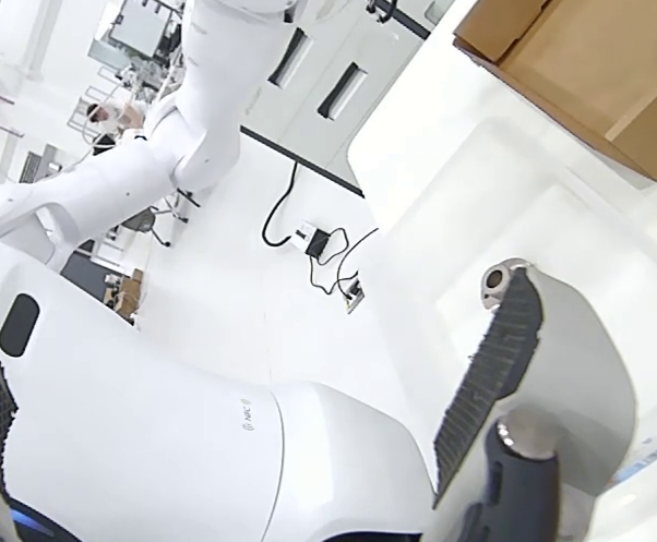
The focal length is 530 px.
What's the depth of the surface at (335, 215) in this frame, in meters? Digits only. 2.32
how much further is the surface at (162, 26) than the surface at (261, 296) from the cam
Give it in meters. Digits only. 2.84
Compute the depth of the surface at (350, 349) in camera coordinates. Give it in meters. Digits only. 1.84
Work out how far the surface at (236, 60) is from the camera's viewpoint. Give it in meters. Digits only. 0.51
Estimate the camera's range to the surface at (224, 520). Give it in meters. Digits only. 0.43
